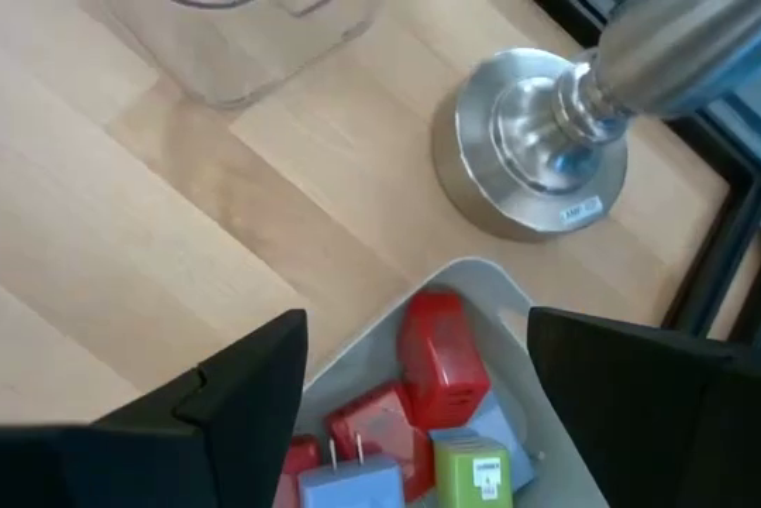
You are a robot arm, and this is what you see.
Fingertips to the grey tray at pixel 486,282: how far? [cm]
Around 12.1 cm to the grey tray at pixel 486,282.

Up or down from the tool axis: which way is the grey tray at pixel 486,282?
In the tool frame, the vertical direction toward the grey tray at pixel 486,282 is down.

